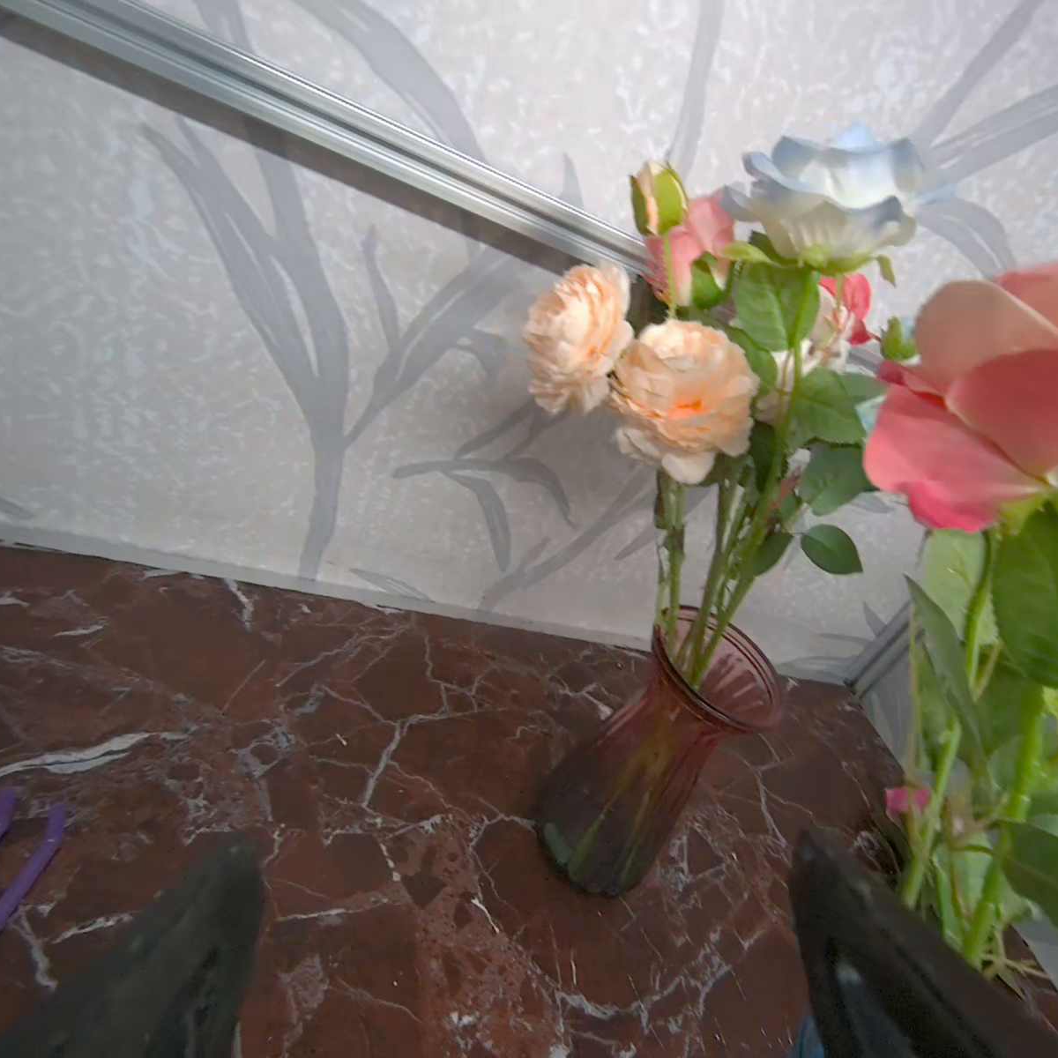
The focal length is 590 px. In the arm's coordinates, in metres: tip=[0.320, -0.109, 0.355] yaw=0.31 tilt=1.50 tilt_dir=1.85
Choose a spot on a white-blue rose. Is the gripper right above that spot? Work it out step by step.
White-blue rose: at (830, 200)
Going straight down, the gripper lands: below the picture
Gap right in the picture ≈ 0.093 m
Gap up in the picture ≈ 0.228 m
Picture right, in the arm's axes = (cos(yaw), sin(yaw)) = (cos(0.31), sin(0.31)) = (0.952, 0.305)
Picture up, in the arm's axes = (-sin(yaw), cos(yaw)) = (-0.305, 0.952)
Move = gap right * picture right + gap up * picture up = 0.093 * (0.952, 0.305) + 0.228 * (-0.305, 0.952) = (0.019, 0.245) m
Target = tip + move = (0.320, -0.109) + (0.019, 0.245) = (0.339, 0.136) m
Length of the move = sqrt(0.019^2 + 0.245^2) = 0.246 m
Lined up (within 0.02 m)? 0.246 >= 0.02, so no
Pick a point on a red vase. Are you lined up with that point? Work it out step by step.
Red vase: at (612, 799)
Going straight down, the gripper lands: below the picture
Gap right in the picture ≈ 0.175 m
Gap up in the picture ≈ 0.220 m
Picture right, in the arm's axes = (cos(yaw), sin(yaw)) = (cos(0.31), sin(0.31)) = (0.952, 0.305)
Picture up, in the arm's axes = (-sin(yaw), cos(yaw)) = (-0.305, 0.952)
Move = gap right * picture right + gap up * picture up = 0.175 * (0.952, 0.305) + 0.220 * (-0.305, 0.952) = (0.099, 0.263) m
Target = tip + move = (0.320, -0.109) + (0.099, 0.263) = (0.419, 0.154) m
Length of the move = sqrt(0.099^2 + 0.263^2) = 0.281 m
Lined up (within 0.02 m)? 0.281 >= 0.02, so no
